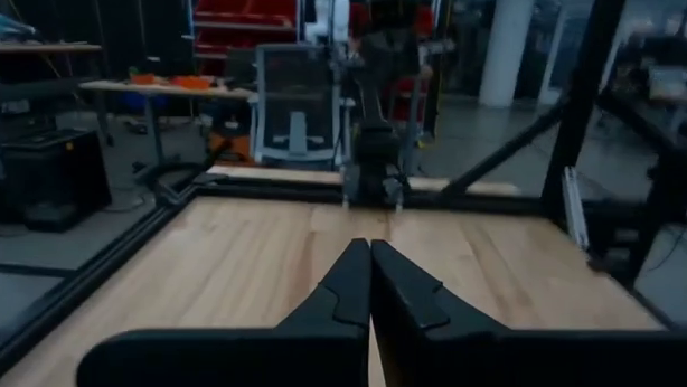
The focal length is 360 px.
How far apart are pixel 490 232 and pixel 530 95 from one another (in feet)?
16.02

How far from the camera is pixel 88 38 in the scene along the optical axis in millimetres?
3547

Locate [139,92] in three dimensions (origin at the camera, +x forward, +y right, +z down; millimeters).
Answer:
(2632, -1490, -738)

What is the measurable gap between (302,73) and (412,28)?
164.0 cm

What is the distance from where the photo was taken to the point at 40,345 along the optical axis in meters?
0.38

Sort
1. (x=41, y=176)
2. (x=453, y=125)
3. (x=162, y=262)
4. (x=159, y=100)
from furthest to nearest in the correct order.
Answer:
(x=453, y=125) → (x=159, y=100) → (x=41, y=176) → (x=162, y=262)

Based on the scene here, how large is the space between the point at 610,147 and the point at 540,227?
3.61 meters

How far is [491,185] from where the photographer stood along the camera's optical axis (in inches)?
33.69

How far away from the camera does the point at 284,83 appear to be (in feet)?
6.73

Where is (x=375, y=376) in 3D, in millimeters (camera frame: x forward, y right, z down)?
(365, 32, 186)

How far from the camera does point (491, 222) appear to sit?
0.70 metres

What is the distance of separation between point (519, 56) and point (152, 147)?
4409 millimetres

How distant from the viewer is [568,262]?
0.58m

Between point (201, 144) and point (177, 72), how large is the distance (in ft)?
2.32

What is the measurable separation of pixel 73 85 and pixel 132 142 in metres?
0.73

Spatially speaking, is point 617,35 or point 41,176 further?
point 41,176

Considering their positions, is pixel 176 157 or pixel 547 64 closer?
pixel 176 157

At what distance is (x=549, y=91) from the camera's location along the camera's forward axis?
4.73 meters

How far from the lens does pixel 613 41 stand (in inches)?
23.76

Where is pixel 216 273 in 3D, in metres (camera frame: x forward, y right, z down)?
(0.513, -0.180, 0.114)

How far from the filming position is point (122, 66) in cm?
362.5

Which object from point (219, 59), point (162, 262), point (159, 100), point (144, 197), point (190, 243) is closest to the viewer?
point (162, 262)

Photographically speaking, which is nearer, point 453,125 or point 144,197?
point 144,197
